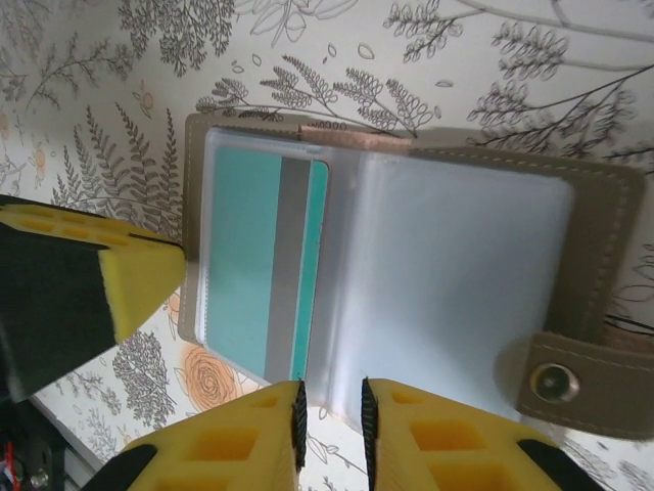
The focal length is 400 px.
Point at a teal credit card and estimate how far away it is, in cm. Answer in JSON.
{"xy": [269, 194], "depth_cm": 14.3}
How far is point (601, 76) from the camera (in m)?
0.097
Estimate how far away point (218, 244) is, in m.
0.162
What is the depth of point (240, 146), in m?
0.148
